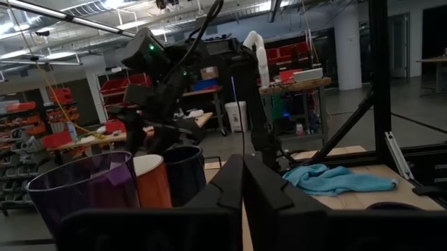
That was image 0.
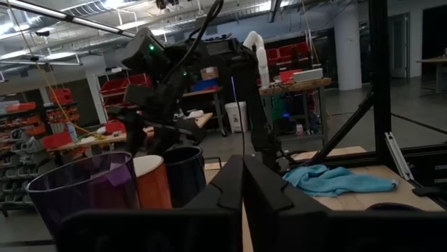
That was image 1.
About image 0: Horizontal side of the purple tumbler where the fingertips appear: right
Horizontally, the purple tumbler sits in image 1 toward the left.
